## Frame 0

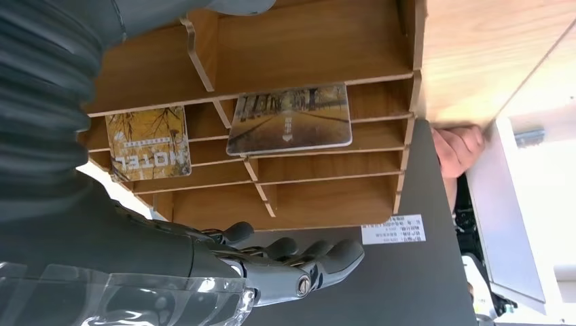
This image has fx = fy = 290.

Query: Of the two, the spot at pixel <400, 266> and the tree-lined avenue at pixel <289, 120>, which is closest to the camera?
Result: tree-lined avenue at pixel <289, 120>
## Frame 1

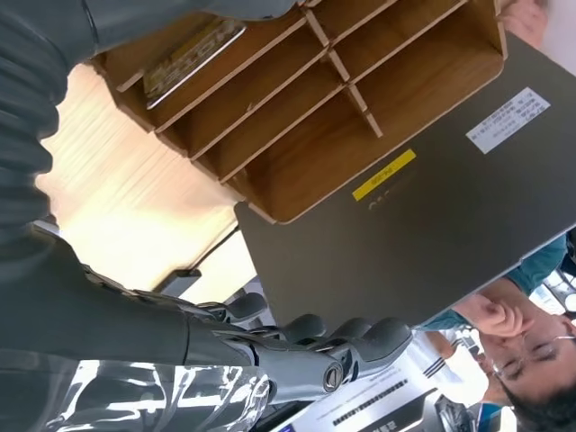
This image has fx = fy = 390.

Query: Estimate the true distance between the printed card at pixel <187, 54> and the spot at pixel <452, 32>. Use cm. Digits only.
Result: 20.5
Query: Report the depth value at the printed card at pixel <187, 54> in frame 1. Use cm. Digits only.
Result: 18.8
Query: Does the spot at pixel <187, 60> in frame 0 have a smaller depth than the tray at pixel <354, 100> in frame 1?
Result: Yes
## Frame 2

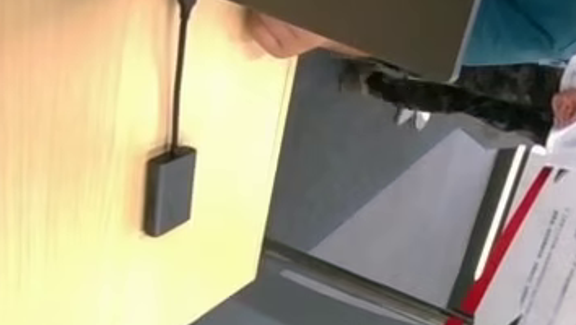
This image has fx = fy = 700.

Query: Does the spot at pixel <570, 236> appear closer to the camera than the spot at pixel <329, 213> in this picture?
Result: No
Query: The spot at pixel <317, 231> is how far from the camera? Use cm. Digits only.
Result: 326.8
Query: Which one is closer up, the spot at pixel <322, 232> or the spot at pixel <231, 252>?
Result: spot at pixel <231, 252>
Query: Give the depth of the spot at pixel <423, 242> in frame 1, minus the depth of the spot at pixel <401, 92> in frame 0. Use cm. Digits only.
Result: 18.3
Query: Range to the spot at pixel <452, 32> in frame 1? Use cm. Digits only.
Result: 28.3
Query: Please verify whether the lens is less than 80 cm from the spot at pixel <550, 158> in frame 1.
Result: Yes
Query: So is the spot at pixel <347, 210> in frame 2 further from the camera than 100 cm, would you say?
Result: Yes
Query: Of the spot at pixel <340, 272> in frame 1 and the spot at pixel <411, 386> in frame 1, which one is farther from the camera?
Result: spot at pixel <411, 386> in frame 1
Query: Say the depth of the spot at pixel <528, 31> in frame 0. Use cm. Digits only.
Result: 25.7
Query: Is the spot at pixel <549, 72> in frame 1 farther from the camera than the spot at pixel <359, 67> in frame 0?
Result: Yes
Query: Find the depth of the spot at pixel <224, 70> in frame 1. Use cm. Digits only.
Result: 21.7
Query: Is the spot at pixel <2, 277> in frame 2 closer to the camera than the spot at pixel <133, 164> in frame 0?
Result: No
